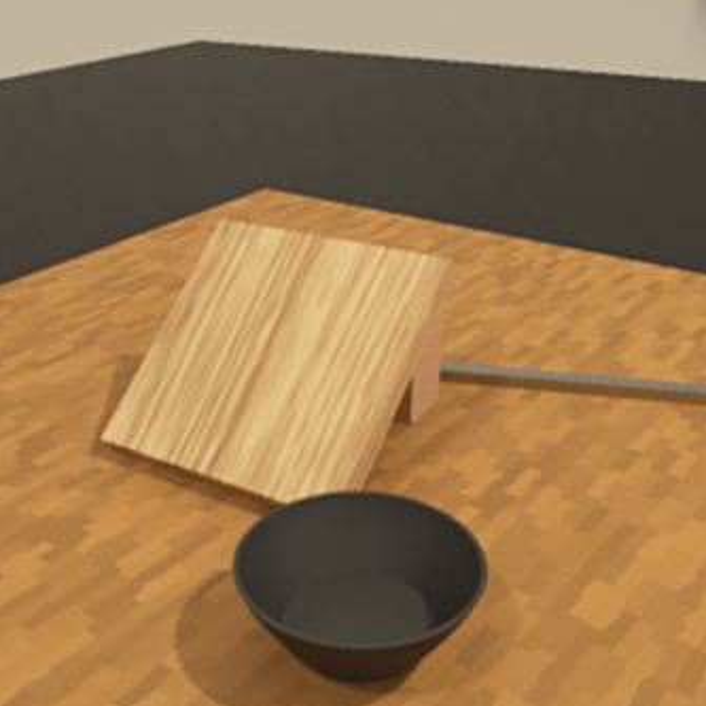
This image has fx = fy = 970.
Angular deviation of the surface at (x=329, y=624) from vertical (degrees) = 90
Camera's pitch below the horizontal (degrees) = 25
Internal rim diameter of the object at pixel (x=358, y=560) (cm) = 9.4
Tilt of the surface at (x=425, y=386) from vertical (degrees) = 0
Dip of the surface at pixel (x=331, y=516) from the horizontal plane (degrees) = 63
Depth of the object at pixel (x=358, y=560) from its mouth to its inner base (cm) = 2.9
